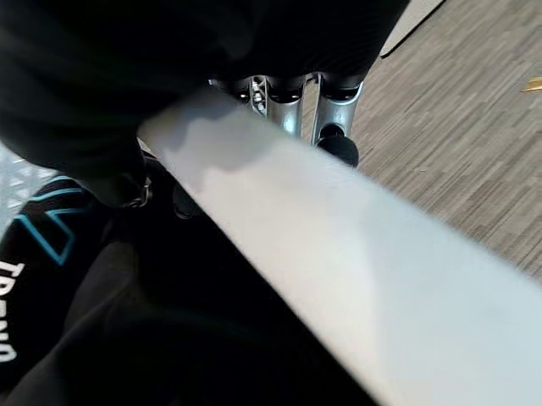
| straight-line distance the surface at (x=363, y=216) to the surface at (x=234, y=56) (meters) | 0.049 |
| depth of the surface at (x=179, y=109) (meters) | 0.076 |
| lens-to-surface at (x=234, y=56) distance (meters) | 0.064 |
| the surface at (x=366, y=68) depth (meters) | 0.075 |
